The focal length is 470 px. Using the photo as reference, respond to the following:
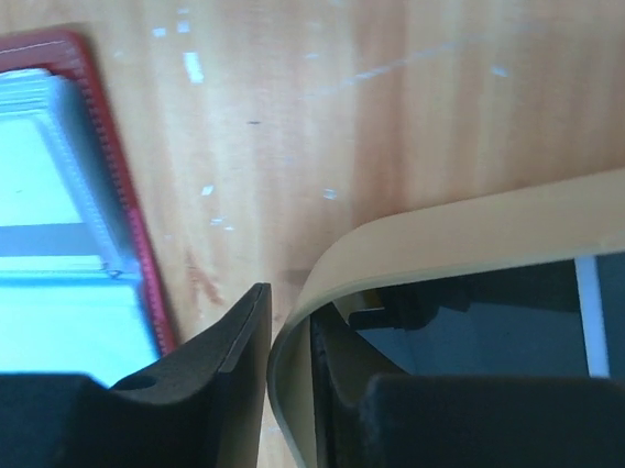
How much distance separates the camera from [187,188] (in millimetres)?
154

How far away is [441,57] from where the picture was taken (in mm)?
120

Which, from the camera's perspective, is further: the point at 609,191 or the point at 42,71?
the point at 42,71

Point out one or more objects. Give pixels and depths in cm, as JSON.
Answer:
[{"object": "tan dish", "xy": [526, 230], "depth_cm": 10.5}]

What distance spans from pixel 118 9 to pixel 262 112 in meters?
0.05

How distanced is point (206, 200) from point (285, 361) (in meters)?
0.06

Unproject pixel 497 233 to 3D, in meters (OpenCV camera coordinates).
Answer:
(0.042, 0.000, 0.107)

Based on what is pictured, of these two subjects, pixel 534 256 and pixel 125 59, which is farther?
pixel 125 59

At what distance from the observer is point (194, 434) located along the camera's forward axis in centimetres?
5.4

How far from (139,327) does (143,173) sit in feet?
0.19

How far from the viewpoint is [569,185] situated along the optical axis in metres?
0.12

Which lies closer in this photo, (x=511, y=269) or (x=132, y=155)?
(x=511, y=269)

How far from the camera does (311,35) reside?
0.410ft

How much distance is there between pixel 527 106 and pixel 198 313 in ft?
0.42

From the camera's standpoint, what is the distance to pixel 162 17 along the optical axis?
0.433 ft

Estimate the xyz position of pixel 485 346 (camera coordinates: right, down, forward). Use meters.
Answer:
(0.051, 0.033, 0.139)

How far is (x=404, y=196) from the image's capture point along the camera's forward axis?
139 millimetres

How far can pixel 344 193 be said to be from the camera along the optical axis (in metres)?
0.14
